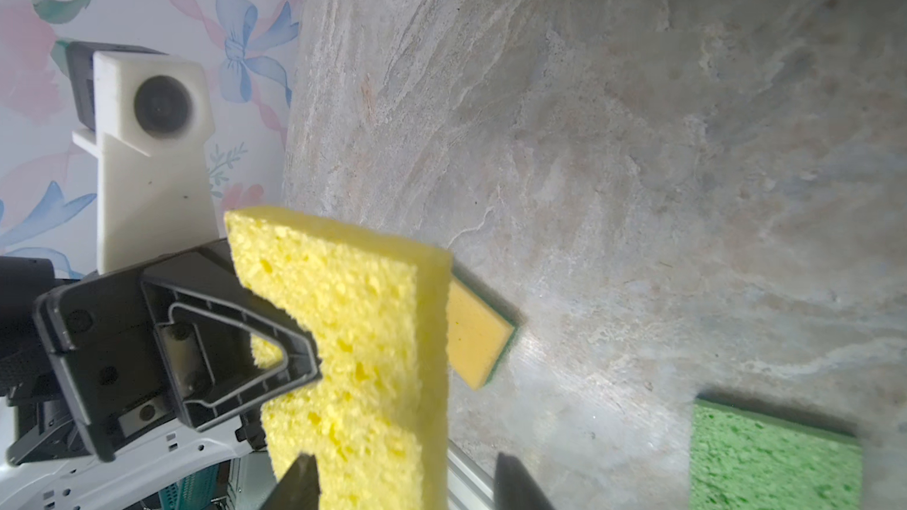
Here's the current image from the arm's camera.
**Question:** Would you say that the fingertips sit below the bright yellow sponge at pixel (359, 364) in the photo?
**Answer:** Yes

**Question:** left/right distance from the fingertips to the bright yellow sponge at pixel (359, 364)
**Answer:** Left 12 millimetres

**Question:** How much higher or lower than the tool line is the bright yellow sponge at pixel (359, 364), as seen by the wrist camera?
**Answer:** Up 11 millimetres

